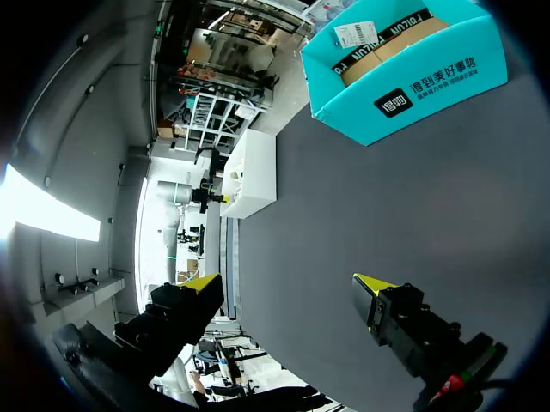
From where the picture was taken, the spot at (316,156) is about 509 mm away.
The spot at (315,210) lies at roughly 492 mm from the camera.
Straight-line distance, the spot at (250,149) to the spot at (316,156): 291 mm.
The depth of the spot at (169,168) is 4244 mm.
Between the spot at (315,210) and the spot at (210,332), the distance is 2234 mm.
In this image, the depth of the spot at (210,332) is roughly 1736 mm.
